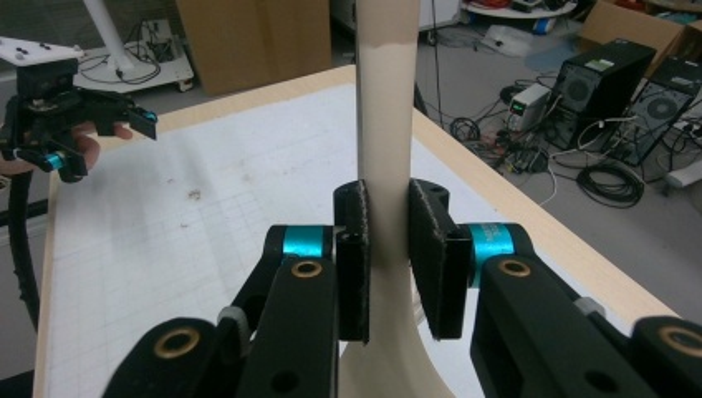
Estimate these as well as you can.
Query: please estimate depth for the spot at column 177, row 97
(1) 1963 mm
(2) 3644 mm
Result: 1
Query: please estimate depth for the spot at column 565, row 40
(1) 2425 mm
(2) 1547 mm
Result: 1
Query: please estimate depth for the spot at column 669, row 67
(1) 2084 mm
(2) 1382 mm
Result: 2
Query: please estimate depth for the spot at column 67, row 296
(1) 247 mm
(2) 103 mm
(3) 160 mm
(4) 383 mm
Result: 4
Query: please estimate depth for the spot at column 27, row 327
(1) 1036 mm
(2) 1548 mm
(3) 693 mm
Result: 1
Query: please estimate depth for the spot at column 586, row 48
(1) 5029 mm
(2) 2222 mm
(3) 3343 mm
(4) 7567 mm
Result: 2
